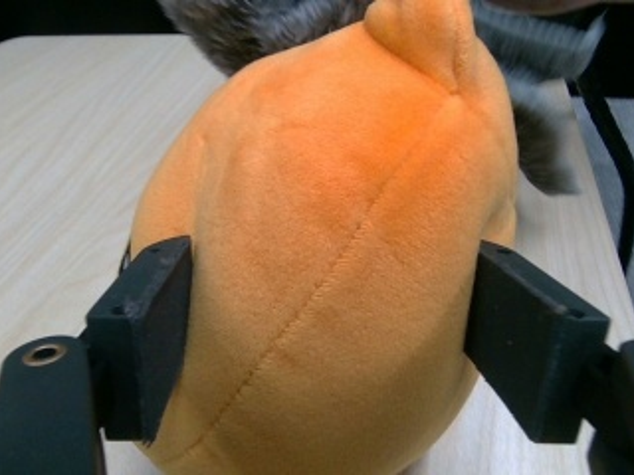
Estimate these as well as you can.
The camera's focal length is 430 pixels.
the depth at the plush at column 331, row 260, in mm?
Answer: Roughly 77 millimetres from the viewpoint.
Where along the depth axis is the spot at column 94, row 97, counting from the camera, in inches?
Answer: Maybe 14.2 inches.
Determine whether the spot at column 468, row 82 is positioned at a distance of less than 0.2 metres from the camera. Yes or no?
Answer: yes
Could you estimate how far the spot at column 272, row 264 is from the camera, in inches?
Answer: 3.1 inches, roughly.
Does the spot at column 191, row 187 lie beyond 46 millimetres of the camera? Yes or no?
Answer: yes
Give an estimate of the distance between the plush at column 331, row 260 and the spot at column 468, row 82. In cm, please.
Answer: Approximately 4.3 centimetres.
